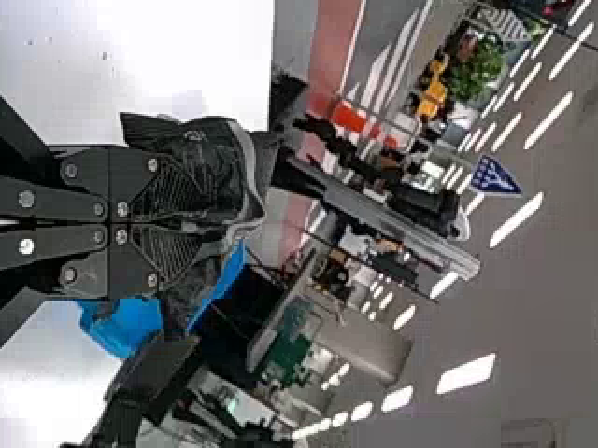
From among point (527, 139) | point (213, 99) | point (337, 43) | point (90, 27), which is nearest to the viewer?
point (90, 27)

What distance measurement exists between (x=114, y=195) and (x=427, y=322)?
7.591 meters

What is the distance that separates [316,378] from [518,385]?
231.16 inches

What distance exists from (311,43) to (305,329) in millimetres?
2122

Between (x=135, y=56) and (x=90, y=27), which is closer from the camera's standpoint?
(x=90, y=27)

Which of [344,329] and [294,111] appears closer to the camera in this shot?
[294,111]

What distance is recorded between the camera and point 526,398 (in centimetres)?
316.8

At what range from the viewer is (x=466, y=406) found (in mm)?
4155

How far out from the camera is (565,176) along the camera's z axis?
469.0 cm

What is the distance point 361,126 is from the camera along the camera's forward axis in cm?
411.9

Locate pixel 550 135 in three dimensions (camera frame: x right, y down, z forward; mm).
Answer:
(3903, -1382, 5964)

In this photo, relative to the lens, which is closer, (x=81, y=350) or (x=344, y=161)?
(x=81, y=350)

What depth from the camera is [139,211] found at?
156 millimetres

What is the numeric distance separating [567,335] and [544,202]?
7.893 ft

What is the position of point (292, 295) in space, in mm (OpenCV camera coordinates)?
(-39, 478, 2698)

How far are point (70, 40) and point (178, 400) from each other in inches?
136.93

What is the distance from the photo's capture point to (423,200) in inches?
74.78

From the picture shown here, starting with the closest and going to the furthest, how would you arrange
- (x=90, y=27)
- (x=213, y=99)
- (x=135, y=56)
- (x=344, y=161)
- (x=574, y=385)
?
(x=90, y=27), (x=135, y=56), (x=213, y=99), (x=344, y=161), (x=574, y=385)

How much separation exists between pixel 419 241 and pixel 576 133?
4510 mm

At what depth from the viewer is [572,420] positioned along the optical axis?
2525 mm

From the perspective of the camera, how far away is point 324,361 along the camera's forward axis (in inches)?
342.23

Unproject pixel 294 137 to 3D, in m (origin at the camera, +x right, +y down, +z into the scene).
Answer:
(-0.022, -0.482, 2.248)

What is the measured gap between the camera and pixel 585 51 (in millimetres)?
6436
